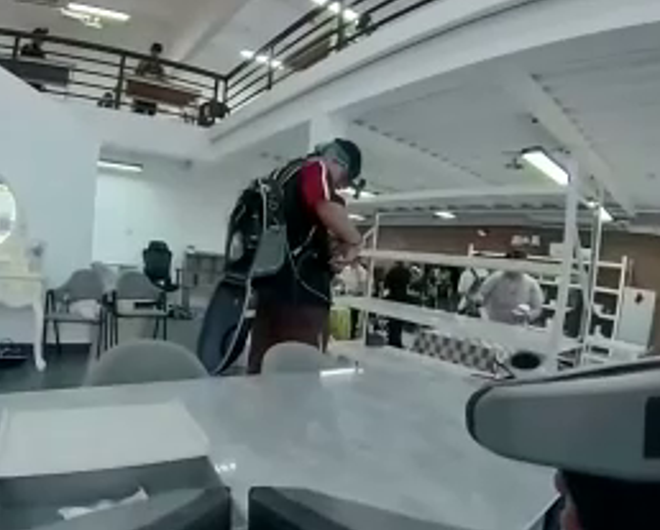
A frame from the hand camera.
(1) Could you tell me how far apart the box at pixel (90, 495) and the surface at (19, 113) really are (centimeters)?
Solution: Best guess: 352.3 cm.
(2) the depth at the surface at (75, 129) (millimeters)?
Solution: About 2845 mm from the camera.
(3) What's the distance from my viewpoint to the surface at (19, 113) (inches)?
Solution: 97.8 in.
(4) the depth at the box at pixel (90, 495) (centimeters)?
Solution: The box at pixel (90, 495) sits about 31.8 cm away.
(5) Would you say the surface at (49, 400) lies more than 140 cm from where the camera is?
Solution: no
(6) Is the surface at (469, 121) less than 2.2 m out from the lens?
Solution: no
